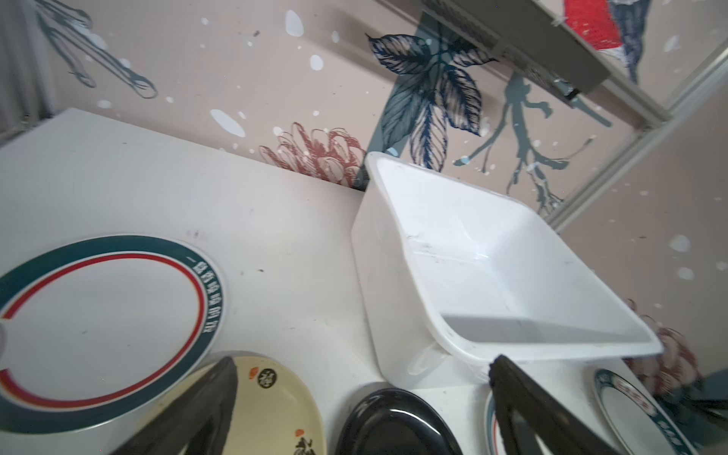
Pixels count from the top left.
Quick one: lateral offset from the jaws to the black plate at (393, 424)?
right: 3.5 centimeters
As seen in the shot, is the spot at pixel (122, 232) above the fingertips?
yes
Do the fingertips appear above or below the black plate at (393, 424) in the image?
above
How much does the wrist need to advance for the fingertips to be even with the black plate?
9.3 centimeters
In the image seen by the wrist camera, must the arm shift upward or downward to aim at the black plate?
down
